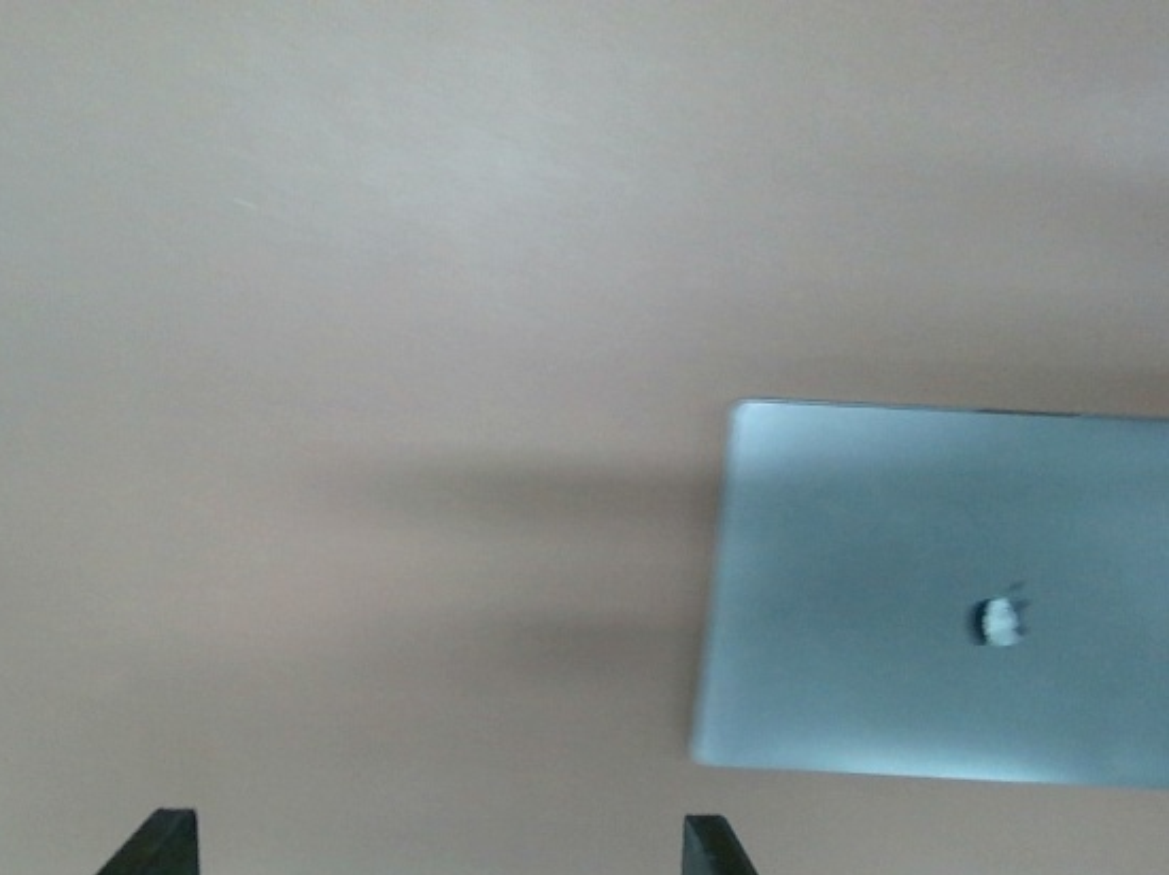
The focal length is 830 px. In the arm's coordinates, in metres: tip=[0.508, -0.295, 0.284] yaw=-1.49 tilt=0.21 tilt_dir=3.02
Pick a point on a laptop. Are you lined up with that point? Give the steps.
Laptop: at (940, 593)
Where the gripper would land: (498, 478)
Gap right in the picture ~ 0.238 m
Gap up in the picture ~ -0.064 m
Picture right, in the arm's axes = (cos(yaw), sin(yaw)) = (cos(-1.49), sin(-1.49)) = (0.081, -0.997)
Picture up, in the arm's axes = (-sin(yaw), cos(yaw)) = (0.997, 0.081)
Move = gap right * picture right + gap up * picture up = 0.238 * (0.081, -0.997) + (-0.064) * (0.997, 0.081) = (-0.045, -0.242) m
Target = tip + move = (0.508, -0.295) + (-0.045, -0.242) = (0.463, -0.537) m
Length of the move = sqrt((-0.045)**2 + (-0.242)**2) = 0.246 m
Lined up (within 0.02 m)? 0.246 >= 0.02, so no
